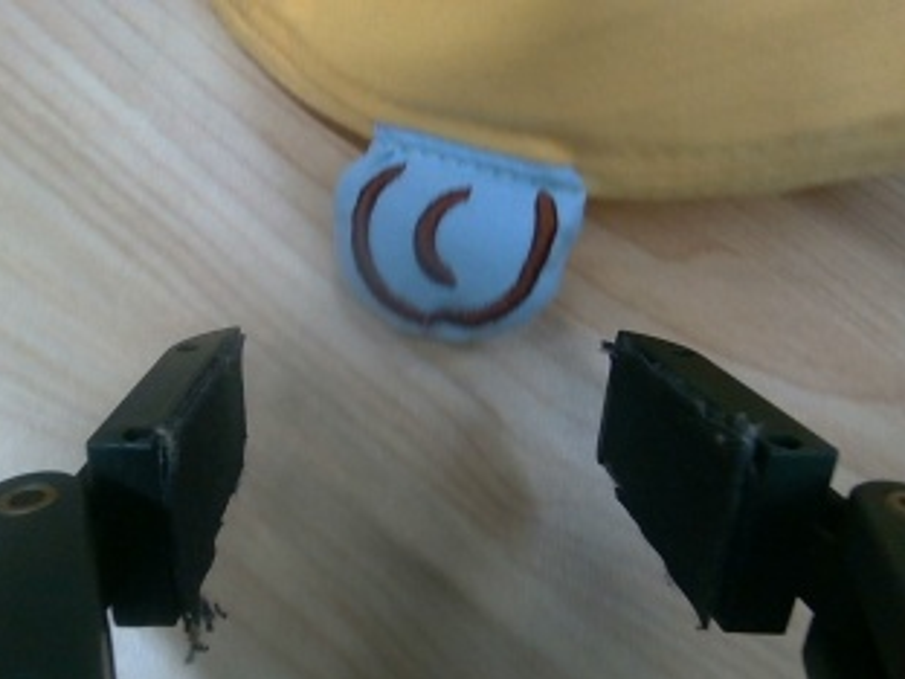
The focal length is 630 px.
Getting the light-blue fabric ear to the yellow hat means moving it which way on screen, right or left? right
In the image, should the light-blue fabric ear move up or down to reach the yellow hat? up
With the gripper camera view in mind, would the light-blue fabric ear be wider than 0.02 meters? yes
